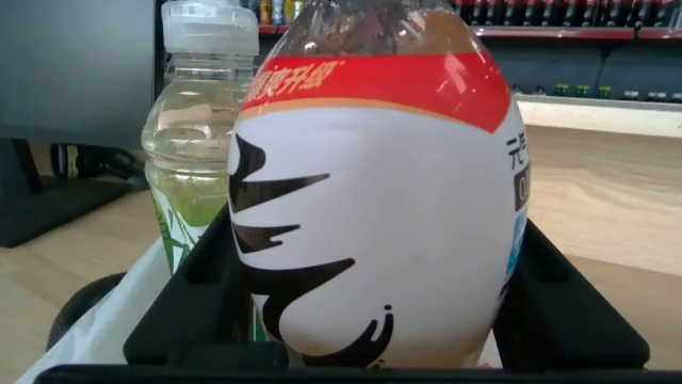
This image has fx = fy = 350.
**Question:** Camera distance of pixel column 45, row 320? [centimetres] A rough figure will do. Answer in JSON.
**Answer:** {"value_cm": 29}

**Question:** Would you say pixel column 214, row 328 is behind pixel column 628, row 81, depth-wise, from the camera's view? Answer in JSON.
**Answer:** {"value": false}

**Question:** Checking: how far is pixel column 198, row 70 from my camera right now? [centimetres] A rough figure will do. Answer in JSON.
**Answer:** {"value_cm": 14}

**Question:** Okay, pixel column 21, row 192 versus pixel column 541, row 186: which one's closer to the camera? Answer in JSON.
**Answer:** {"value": "pixel column 541, row 186"}

